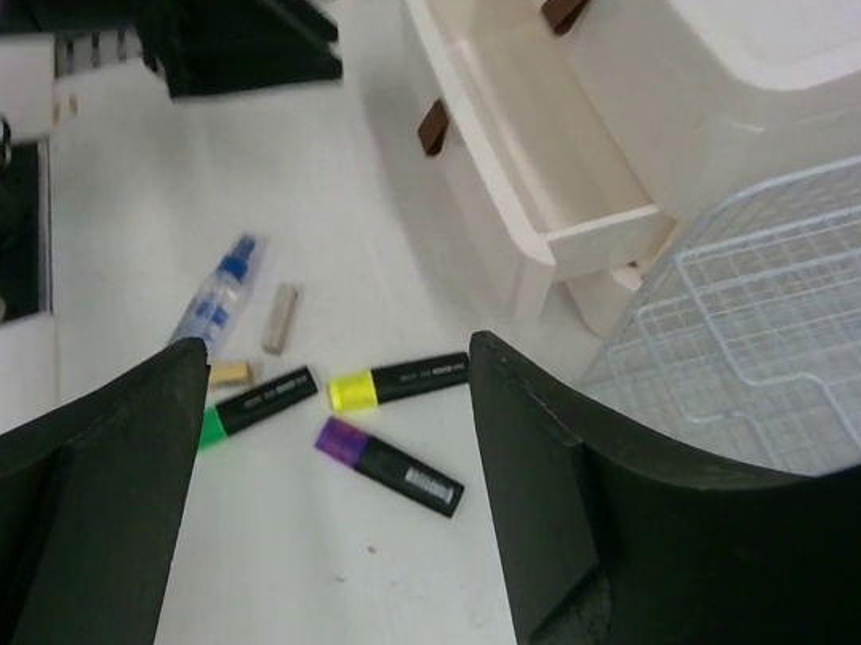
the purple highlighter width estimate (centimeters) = 2.5
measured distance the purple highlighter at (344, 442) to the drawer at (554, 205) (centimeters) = 21.8
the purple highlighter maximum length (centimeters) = 10.3
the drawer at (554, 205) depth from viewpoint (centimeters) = 43.5
